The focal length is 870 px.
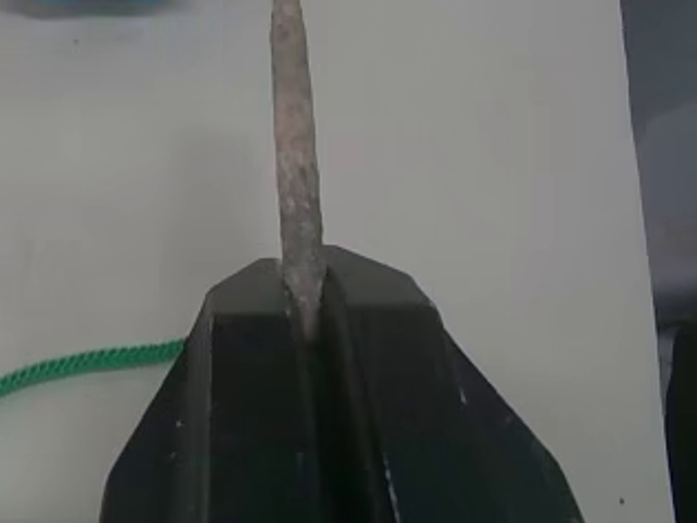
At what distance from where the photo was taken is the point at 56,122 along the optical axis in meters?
0.133

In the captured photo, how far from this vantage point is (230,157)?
0.455ft

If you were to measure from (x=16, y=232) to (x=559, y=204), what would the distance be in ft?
0.294

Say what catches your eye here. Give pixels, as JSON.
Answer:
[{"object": "lace", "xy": [294, 126]}]

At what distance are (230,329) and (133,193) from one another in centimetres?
6.3

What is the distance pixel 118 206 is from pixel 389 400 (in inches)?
2.91

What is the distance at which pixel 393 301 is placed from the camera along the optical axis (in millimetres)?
81

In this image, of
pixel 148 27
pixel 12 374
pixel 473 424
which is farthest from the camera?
pixel 148 27

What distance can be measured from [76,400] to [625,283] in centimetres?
9.0

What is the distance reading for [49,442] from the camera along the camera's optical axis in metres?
0.113

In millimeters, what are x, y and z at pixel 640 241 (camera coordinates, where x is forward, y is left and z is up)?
(156, -49, 4)

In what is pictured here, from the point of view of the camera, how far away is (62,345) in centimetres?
11.9

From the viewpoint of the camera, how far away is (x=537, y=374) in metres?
0.138

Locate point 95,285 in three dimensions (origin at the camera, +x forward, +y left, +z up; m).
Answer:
(0.123, 0.037, -0.004)

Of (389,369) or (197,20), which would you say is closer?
(389,369)

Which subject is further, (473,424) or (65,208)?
(65,208)

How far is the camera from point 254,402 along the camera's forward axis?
2.67 inches

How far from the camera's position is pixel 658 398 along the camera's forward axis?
14.3cm
